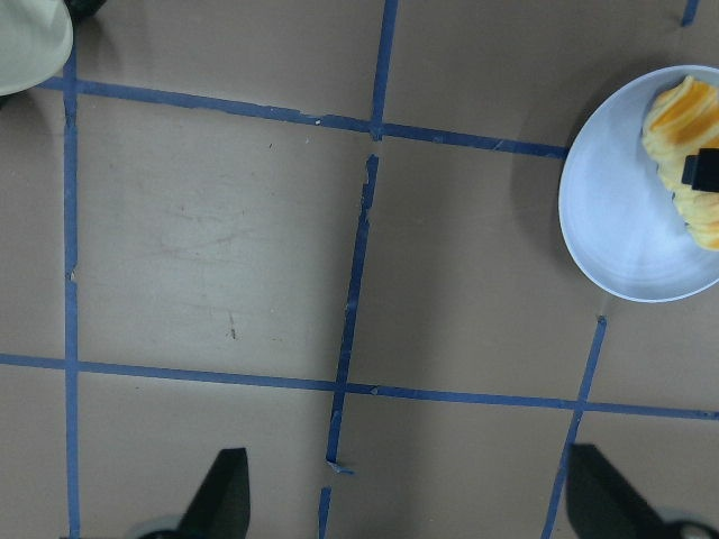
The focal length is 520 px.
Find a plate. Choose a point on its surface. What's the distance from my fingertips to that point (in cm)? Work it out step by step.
Where the fingertips would meet: at (402, 457), depth ≈ 16.0 cm
Plate: at (627, 238), depth ≈ 47.0 cm
Forward = object depth - fingertip depth = 47.0 - 16.0 = 31.0 cm
Right of the fingertips ≈ 22.6 cm
Down from the fingertips ≈ -8.6 cm
Total distance = √(forward² + right² + down²) = √(31.0² + 22.6² + (-8.6)²) = 39.3 cm
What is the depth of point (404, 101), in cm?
42.5
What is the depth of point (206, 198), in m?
0.433
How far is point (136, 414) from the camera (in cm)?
48.3
